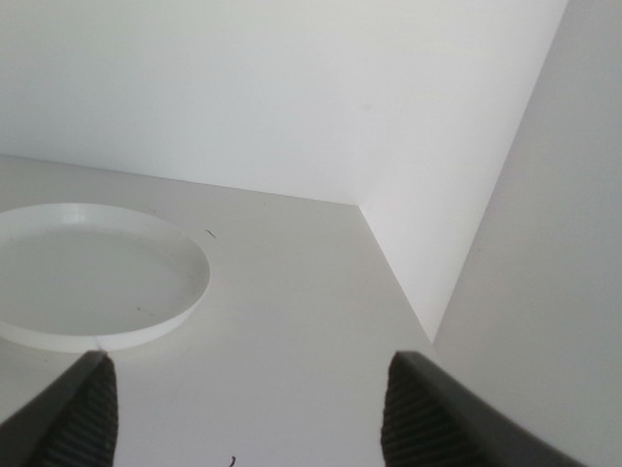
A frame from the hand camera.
(1) Is the gripper going to be short of the white bowl located at x=75, y=275 even after moving 0.8 metres in the direction it points?
Solution: no
(2) Sideways distance, fingertips to the white bowl located at x=75, y=275? In metres, please.
Solution: left: 0.121
